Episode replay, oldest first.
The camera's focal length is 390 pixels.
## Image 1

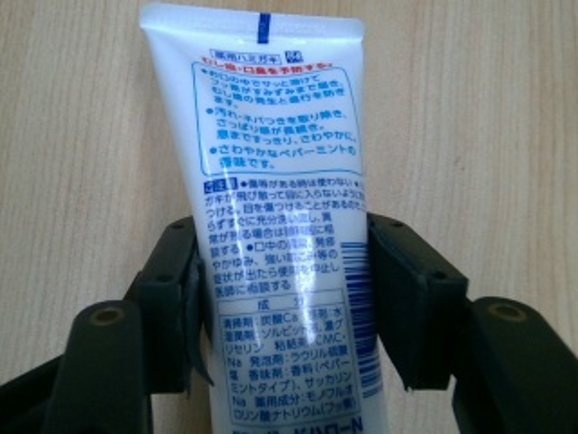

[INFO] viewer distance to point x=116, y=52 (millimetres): 111
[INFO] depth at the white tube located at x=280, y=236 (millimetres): 76
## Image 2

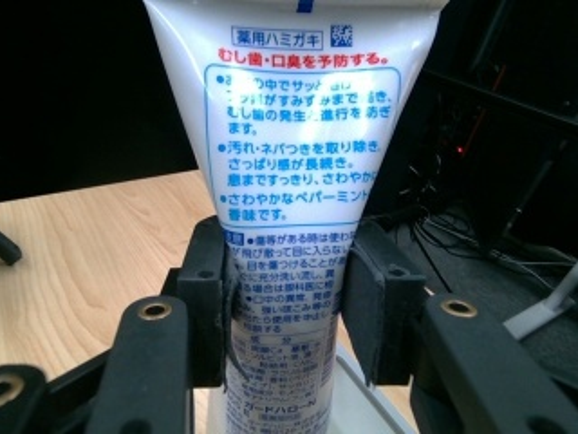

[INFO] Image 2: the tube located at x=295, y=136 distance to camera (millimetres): 77
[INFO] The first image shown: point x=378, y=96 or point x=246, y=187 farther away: point x=378, y=96
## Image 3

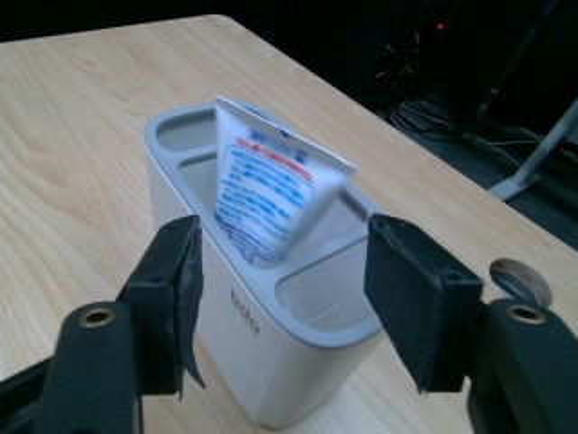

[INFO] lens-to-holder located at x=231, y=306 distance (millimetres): 165
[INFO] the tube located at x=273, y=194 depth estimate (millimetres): 150
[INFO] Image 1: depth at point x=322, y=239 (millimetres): 77
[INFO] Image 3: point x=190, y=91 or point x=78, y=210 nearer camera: point x=78, y=210
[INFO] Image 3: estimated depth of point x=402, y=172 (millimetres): 407
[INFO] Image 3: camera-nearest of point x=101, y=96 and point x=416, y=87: point x=101, y=96
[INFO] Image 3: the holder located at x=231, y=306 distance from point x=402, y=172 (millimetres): 290
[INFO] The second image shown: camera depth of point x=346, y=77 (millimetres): 76
